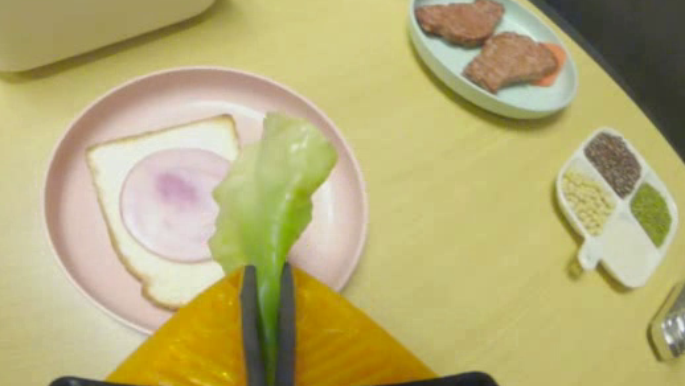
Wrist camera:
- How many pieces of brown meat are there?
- There are two pieces of brown meat.
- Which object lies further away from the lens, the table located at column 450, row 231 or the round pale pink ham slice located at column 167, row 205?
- The table
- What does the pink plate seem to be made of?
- Probably plastic or ceramic.
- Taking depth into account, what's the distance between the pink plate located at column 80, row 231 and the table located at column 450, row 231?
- 25.7cm
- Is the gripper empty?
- No, it's holding a leaf.
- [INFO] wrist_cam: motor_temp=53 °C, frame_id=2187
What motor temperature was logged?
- The logged motor temperature was 53 °C.
